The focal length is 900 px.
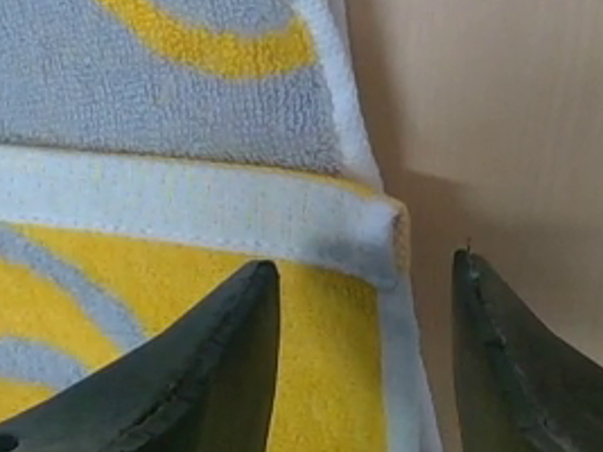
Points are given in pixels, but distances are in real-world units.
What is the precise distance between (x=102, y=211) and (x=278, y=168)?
4.0cm

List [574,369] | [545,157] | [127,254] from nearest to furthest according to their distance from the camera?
[574,369] < [545,157] < [127,254]

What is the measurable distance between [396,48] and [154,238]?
5.9 centimetres

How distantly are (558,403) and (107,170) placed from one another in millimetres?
115

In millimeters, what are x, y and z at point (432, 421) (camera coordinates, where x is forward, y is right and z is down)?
(165, 24, 36)

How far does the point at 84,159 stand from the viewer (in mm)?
179

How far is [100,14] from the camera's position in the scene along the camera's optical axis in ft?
0.549

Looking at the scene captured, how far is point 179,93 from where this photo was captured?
0.166m

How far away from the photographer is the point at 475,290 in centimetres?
12.3

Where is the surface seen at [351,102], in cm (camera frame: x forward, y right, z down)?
(15.3, 0.9, -2.1)

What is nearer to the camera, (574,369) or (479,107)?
(574,369)

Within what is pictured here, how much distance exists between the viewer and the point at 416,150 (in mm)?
160

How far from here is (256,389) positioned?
12.5cm

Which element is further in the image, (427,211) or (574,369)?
(427,211)

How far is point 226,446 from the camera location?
10.3 centimetres

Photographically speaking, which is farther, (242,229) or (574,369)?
(242,229)

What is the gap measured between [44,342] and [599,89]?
126 millimetres

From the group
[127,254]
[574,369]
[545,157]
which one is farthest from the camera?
[127,254]

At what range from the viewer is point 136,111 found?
171mm

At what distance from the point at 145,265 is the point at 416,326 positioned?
5.4 cm

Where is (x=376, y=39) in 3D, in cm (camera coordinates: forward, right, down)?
(15.5, 1.3, -3.3)

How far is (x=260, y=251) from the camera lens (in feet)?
0.538

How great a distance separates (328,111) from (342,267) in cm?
2.7
